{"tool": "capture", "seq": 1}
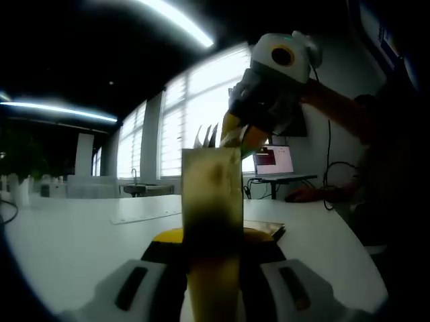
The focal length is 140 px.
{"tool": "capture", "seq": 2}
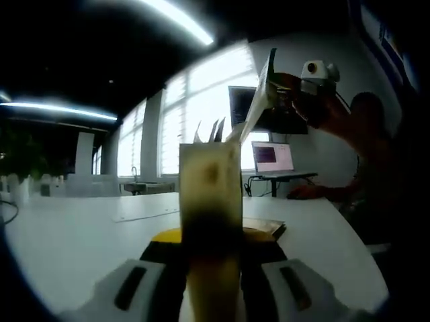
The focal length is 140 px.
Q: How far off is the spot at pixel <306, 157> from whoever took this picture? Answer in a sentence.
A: That's 120.8 centimeters.
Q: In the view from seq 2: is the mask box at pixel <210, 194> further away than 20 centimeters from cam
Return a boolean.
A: false
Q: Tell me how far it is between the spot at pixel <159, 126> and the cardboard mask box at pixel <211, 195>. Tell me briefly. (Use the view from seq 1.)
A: Close to 281.3 centimeters.
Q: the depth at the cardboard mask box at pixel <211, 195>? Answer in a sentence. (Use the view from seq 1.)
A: Its depth is about 8.0 centimeters.
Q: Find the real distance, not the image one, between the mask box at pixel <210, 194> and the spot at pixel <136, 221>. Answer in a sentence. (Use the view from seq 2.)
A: It's about 40.1 centimeters.
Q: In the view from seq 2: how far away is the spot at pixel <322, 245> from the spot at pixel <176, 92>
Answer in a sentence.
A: That's roughly 287.1 centimeters.
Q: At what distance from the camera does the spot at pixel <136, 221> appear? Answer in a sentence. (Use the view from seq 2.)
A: Its depth is about 36.2 centimeters.
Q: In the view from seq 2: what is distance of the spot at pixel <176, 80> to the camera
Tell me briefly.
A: About 245.5 centimeters from the camera.
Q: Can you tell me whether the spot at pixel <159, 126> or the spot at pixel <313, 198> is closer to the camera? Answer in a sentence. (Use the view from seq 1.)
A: The spot at pixel <313, 198> sits closer.
